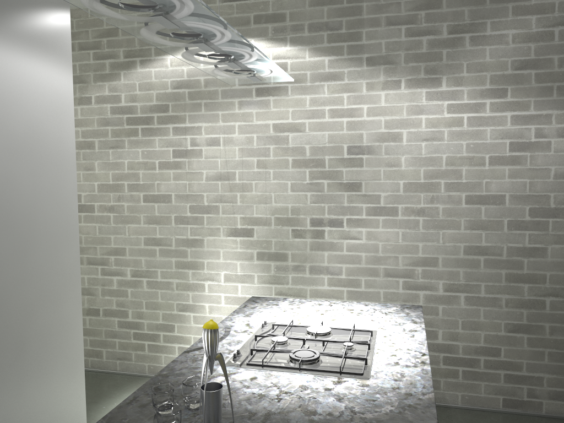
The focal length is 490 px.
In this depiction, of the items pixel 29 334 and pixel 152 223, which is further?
pixel 152 223

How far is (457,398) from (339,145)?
1971 mm

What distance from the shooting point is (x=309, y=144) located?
3.55m

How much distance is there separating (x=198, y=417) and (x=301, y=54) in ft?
9.13

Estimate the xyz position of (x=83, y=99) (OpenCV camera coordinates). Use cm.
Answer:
(-161, -91, 397)

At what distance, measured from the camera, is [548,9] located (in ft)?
10.2

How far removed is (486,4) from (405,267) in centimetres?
183

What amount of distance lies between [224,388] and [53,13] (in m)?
2.17

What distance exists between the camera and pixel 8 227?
2300 millimetres

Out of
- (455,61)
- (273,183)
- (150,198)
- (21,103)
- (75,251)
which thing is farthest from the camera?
(150,198)

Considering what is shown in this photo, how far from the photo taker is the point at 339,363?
1696 millimetres

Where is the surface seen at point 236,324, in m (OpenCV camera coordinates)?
(-0.20, 0.50, 2.17)

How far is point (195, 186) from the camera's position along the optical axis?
3793 mm

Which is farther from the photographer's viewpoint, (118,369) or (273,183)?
(118,369)

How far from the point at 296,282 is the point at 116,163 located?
5.69 ft

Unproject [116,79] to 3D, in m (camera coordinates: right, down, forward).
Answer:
(-1.32, -1.05, 3.89)

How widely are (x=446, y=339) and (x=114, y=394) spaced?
2.49 metres

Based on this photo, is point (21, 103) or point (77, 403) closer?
point (21, 103)

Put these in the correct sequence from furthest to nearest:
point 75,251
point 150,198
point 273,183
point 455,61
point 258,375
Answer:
point 150,198
point 273,183
point 455,61
point 75,251
point 258,375

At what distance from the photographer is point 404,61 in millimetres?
3351

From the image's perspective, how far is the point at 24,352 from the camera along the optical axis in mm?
2406

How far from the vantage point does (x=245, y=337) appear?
78.9 inches

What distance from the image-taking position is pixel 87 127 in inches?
157
